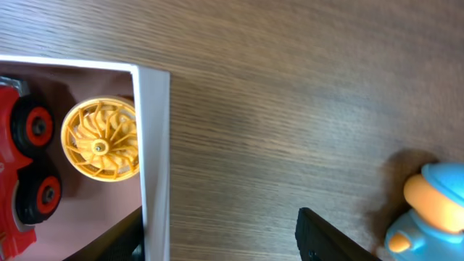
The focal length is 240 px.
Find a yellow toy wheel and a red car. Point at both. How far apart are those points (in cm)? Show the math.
Yellow toy wheel: at (98, 129), depth ≈ 13.6 cm
Red car: at (26, 122), depth ≈ 12.7 cm
Difference in the image plane ≈ 3.5 cm
Depth difference = 13.6 - 12.7 = 0.9 cm
Total distance = √(difference in the image plane² + depth difference²) = √(3.5² + 0.9²) = 3.6 cm
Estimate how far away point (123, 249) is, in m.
0.07
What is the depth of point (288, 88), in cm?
17.0
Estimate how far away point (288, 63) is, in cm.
16.6
